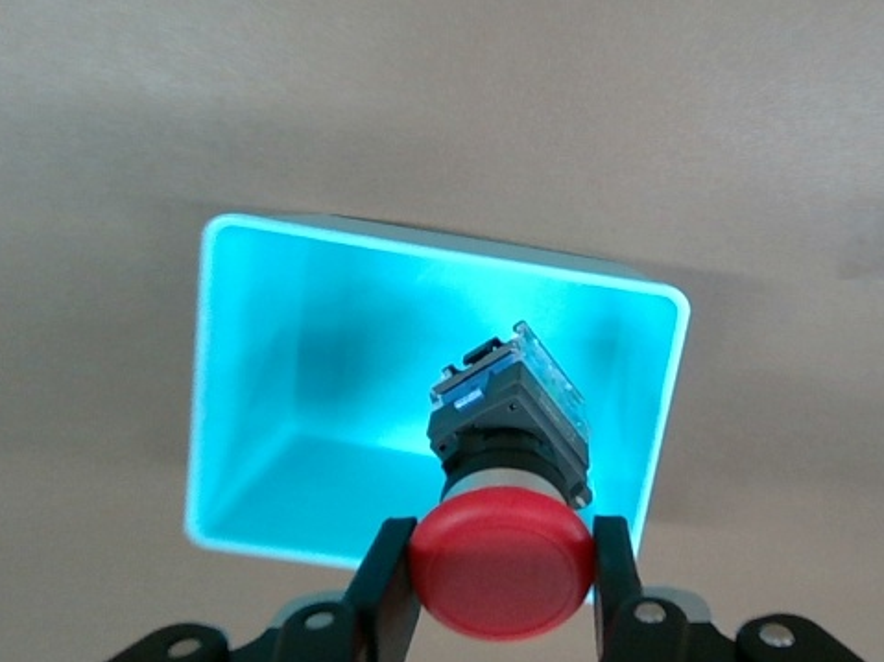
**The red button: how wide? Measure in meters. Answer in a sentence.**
I'd say 0.037 meters.

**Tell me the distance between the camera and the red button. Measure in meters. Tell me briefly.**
Somewhere near 0.140 meters.

